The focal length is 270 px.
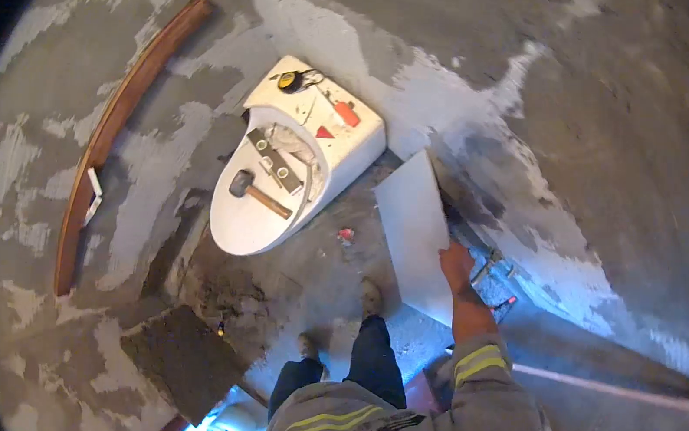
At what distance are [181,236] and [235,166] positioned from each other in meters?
0.795

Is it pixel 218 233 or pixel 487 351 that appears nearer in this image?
pixel 487 351

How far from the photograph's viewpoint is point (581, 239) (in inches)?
15.76

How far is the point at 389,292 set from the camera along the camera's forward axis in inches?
50.21

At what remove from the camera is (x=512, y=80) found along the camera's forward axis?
0.300 metres

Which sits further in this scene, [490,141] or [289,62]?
[289,62]

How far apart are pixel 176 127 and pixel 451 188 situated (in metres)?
1.108

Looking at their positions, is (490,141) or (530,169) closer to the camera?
(530,169)

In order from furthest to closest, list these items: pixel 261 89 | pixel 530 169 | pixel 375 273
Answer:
pixel 375 273 > pixel 261 89 > pixel 530 169

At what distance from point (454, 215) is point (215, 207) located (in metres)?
0.967

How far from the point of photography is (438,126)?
614 mm

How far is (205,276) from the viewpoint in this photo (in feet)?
4.494

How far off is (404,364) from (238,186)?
1.193 m

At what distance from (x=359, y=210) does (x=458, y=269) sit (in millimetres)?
807

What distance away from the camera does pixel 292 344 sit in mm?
1296

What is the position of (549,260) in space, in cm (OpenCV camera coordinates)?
(60.4, 12.1, 61.1)

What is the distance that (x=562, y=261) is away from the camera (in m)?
0.537

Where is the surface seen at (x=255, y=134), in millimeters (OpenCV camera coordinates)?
(-330, -299, 919)

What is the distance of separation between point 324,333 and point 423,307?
0.583 meters

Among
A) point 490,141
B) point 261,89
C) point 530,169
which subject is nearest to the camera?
point 530,169

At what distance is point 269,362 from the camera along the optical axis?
132.4 centimetres

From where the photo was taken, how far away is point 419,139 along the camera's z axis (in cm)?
78.5

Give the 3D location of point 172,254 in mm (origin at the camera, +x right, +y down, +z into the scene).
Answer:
(-1016, 204, 1326)
